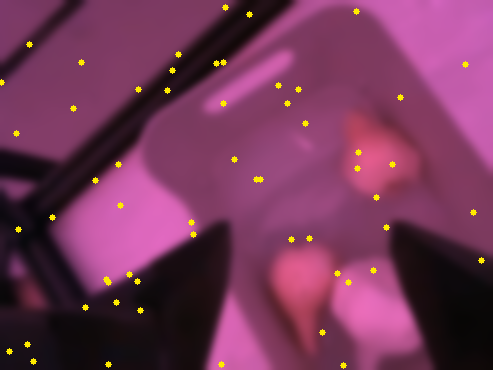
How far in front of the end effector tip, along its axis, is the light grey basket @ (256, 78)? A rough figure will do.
127 mm
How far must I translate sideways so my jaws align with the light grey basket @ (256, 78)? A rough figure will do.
left by 26 mm
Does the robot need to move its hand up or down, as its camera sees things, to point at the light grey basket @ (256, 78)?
up
